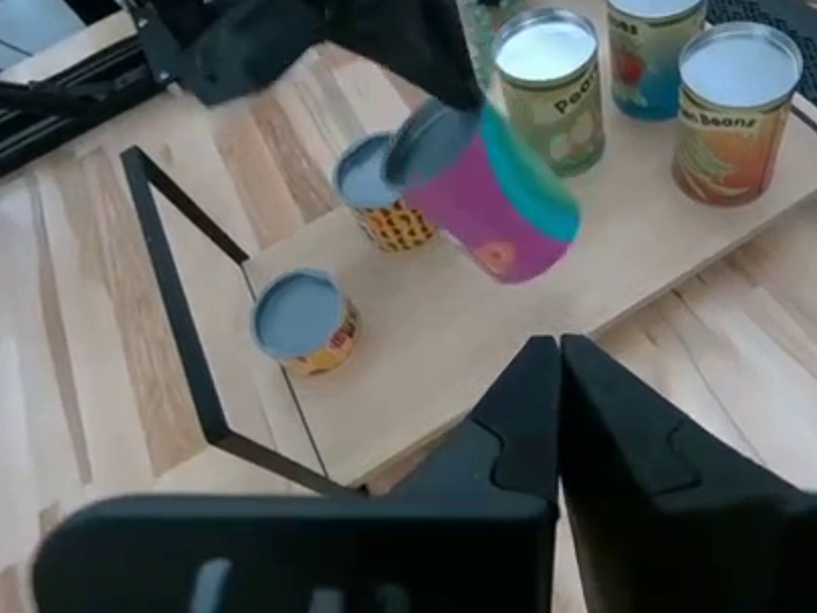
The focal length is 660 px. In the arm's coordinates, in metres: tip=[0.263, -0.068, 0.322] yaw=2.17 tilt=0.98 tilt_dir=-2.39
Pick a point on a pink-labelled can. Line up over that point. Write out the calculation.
Pink-labelled can: at (471, 176)
Going straight down, the gripper lands at: (636, 606)
Offset right in the image ~ -0.047 m
Offset up in the image ~ 0.149 m
Image right, in the arm's axes = (cos(yaw), sin(yaw)) = (cos(2.17), sin(2.17)) = (-0.564, 0.826)
Image up, in the arm's axes = (-sin(yaw), cos(yaw)) = (-0.826, -0.564)
Move = offset right * image right + offset up * image up = -0.047 * (-0.564, 0.826) + 0.149 * (-0.826, -0.564) = (-0.097, -0.123) m
Goal = tip + move = (0.263, -0.068) + (-0.097, -0.123) = (0.166, -0.191) m
Distance to move = sqrt((-0.097)**2 + (-0.123)**2) = 0.157 m
Lined up before moving (within 0.02 m)? 0.157 >= 0.02, so no
